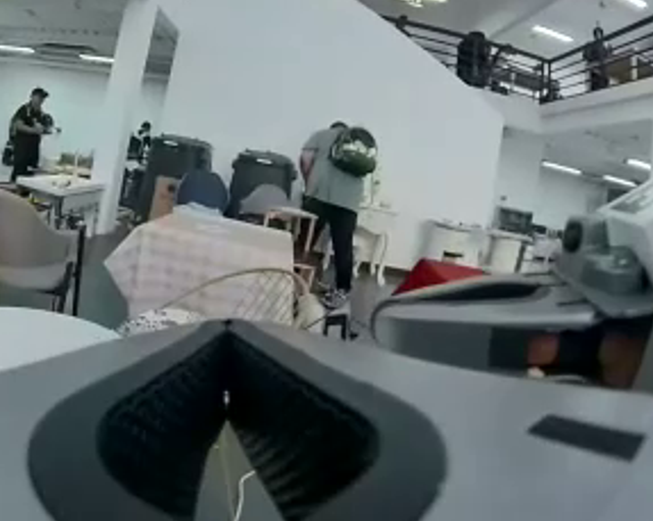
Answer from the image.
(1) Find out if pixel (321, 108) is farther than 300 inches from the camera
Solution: No
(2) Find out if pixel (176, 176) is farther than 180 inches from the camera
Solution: No
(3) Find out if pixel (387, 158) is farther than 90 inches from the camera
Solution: Yes
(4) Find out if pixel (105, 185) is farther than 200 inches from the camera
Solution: No
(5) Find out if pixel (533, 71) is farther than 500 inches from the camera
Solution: No
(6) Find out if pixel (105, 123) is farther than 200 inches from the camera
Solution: No
